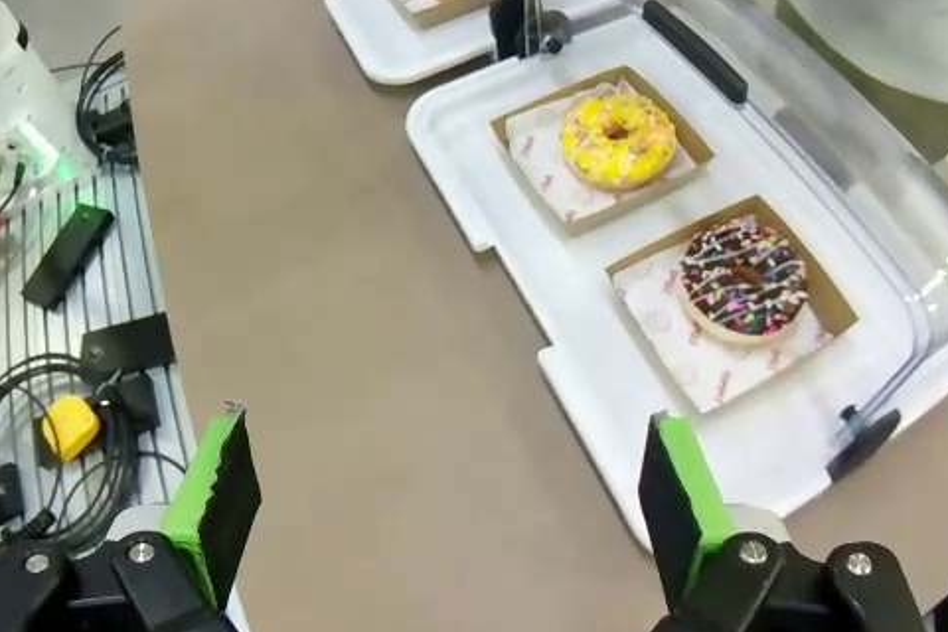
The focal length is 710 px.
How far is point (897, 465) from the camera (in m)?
0.391
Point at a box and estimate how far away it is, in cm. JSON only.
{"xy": [589, 208], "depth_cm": 56.3}
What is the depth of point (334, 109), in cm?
69.5
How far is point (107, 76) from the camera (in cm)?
100.7
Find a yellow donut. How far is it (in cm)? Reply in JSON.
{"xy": [619, 141], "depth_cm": 55.5}
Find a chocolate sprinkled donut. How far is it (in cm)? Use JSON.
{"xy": [743, 277], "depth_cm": 46.3}
